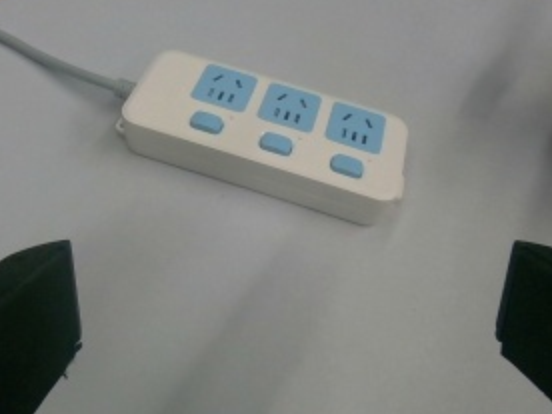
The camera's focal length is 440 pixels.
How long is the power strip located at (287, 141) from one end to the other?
16.5 centimetres.
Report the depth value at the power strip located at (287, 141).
24.9 centimetres.
